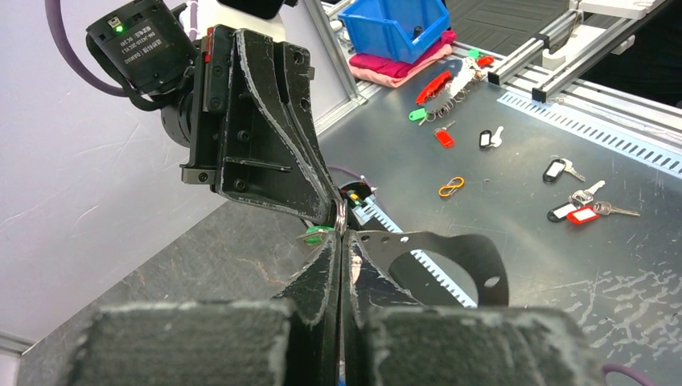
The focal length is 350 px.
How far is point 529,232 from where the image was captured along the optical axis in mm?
522

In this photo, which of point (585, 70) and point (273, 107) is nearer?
point (273, 107)

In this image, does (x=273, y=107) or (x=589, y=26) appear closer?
(x=273, y=107)

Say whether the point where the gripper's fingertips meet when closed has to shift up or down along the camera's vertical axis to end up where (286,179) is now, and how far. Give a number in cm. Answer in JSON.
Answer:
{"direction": "up", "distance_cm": 2.7}

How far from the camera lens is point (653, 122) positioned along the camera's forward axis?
0.560 m

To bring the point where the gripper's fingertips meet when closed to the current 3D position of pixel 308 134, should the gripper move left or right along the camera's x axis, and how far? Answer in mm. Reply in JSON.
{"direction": "left", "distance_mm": 20}

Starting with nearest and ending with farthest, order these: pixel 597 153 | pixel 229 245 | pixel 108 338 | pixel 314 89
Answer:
pixel 108 338
pixel 597 153
pixel 229 245
pixel 314 89

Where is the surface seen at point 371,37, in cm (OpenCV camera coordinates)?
(6.6, -40.4, 89.2)

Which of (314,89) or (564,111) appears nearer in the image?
(564,111)

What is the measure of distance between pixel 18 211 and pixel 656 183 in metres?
1.123

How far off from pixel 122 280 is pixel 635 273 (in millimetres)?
994

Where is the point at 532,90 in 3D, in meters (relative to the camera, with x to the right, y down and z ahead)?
(0.378, -0.212, 0.703)

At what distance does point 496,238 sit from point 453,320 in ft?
1.820

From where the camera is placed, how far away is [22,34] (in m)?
0.564

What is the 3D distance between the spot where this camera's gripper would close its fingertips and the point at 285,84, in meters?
0.110

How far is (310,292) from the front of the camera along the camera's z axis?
8.4 cm

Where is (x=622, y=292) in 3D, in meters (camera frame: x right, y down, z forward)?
(0.345, 0.123, 0.430)

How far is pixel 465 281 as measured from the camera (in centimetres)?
51.5

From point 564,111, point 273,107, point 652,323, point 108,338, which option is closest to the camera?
point 108,338

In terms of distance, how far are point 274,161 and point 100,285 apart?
89.9cm

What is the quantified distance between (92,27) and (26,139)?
58.7 cm

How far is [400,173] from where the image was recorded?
69.9 centimetres

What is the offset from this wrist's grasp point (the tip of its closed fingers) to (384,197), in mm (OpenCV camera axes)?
(76, -13, 526)

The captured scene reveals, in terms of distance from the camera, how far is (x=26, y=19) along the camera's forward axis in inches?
21.99

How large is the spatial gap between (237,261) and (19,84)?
0.488 metres

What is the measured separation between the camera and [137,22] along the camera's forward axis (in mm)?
234

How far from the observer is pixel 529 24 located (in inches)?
86.87
